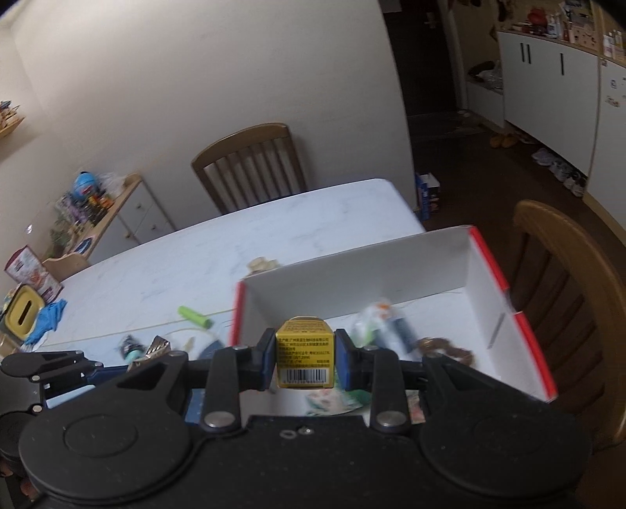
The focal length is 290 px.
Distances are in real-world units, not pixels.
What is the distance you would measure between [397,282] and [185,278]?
423 mm

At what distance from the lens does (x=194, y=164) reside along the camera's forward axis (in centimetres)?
113.2

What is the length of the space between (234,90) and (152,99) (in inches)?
14.78

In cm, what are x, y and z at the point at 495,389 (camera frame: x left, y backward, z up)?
(-5.0, -6.1, -3.2)

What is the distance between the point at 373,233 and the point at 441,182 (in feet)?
5.212

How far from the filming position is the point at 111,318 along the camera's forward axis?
0.562m

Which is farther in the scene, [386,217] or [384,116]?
[384,116]

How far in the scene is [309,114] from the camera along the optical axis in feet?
3.705

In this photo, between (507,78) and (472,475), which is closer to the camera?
(472,475)

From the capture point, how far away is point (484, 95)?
1926 mm

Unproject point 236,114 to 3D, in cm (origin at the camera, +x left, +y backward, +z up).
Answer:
(29.8, -110.1, 65.4)

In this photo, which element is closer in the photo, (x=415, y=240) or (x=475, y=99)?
(x=415, y=240)

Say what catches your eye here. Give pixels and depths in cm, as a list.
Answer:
- box (481, 282): 28.3 cm
- small yellow carton (305, 352): 12.8 cm

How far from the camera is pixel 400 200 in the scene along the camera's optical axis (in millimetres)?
526

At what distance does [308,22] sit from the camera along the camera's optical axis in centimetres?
84.3

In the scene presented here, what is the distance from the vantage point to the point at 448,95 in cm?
235.3

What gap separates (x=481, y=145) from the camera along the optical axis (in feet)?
6.425

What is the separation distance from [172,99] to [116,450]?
4.417 feet
